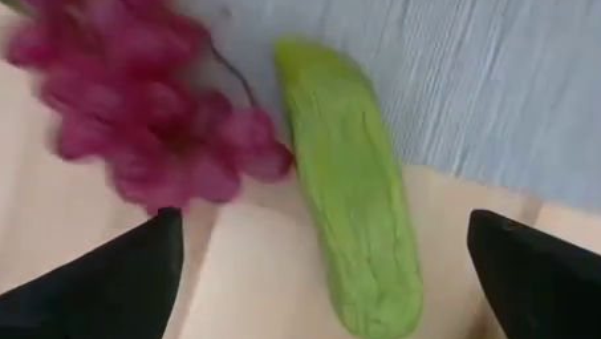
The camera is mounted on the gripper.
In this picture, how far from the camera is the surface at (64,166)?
18.9 centimeters.
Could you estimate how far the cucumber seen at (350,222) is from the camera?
15.9 centimeters.
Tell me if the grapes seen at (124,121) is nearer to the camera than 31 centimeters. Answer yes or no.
Yes.
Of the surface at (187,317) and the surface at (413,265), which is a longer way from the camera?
The surface at (187,317).
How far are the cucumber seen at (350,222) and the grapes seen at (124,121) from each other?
8.7 centimeters.
